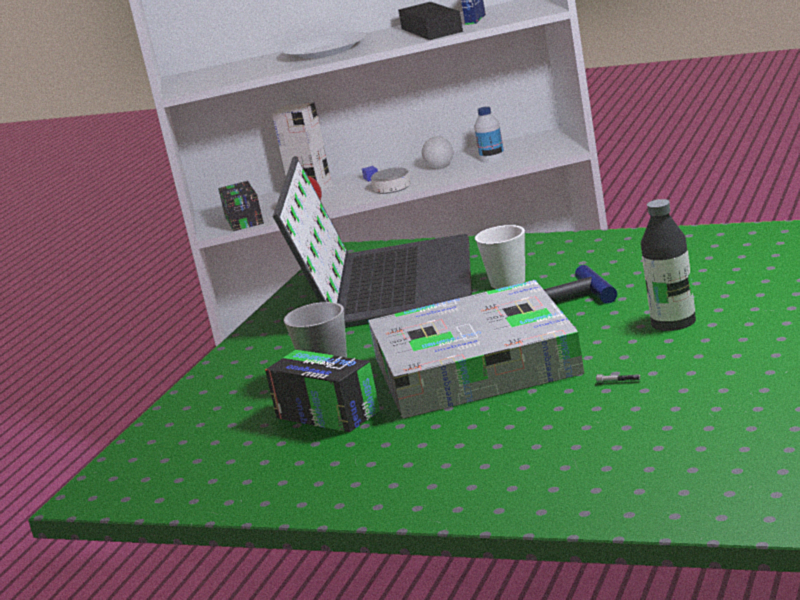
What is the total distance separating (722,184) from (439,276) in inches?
107.15

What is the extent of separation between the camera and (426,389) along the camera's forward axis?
1.936m

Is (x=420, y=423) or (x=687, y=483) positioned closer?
(x=687, y=483)

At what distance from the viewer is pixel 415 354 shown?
197.6cm

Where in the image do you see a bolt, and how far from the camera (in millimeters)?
[603,379], 1925 millimeters

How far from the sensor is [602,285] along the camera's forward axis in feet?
7.144

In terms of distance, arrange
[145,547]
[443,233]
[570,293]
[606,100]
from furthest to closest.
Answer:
[606,100] > [443,233] > [145,547] > [570,293]

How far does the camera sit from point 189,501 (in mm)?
1839

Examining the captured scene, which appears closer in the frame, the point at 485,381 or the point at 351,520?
the point at 351,520

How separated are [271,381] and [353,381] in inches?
5.06

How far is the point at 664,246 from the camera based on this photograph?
78.75 inches

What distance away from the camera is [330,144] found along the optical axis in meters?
3.416

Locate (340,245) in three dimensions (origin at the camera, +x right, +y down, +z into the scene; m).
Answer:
(-0.102, -0.093, 2.536)

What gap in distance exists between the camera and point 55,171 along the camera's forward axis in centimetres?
679.0

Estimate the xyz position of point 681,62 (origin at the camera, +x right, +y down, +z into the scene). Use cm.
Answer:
(123.6, -104.3, 650.8)

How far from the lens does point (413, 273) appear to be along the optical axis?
241.5 cm

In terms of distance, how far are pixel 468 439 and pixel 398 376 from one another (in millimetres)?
135

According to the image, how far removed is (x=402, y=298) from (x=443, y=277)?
93 mm
